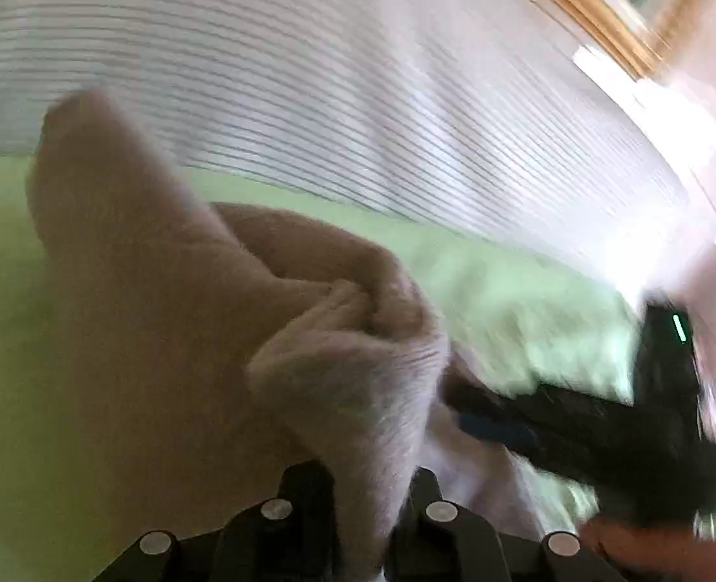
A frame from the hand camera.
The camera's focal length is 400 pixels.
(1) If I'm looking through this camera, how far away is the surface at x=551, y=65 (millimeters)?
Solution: 431 mm
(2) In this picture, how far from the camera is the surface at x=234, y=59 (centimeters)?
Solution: 28.1 cm
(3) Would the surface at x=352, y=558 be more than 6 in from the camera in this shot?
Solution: nope
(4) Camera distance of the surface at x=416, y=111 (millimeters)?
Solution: 381 mm
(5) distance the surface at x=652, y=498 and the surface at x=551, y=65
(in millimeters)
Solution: 523 mm
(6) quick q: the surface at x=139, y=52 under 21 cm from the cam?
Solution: nope
